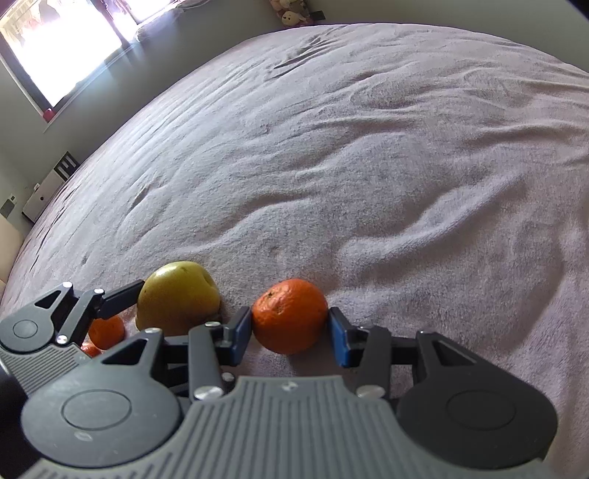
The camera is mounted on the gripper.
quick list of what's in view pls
orange fruits, yellow-green fruit, wrinkled cloth, black gripper, window
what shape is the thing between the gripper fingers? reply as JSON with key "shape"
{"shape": "round"}
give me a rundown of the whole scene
A black gripper has an orange mandarin-like fruit between its fingers, over a wrinkled greyish-mauve cloth. A yellowish-green round fruit and some more orange ones sit to the left, partly hidden by the gripper. A bright window and a plain wall are in the background.
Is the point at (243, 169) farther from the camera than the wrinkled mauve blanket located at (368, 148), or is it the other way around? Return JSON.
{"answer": "point at (243, 169)"}
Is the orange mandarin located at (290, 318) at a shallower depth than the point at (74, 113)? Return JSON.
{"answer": true}
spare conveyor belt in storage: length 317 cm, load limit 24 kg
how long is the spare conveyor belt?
The spare conveyor belt is 317 cm long.
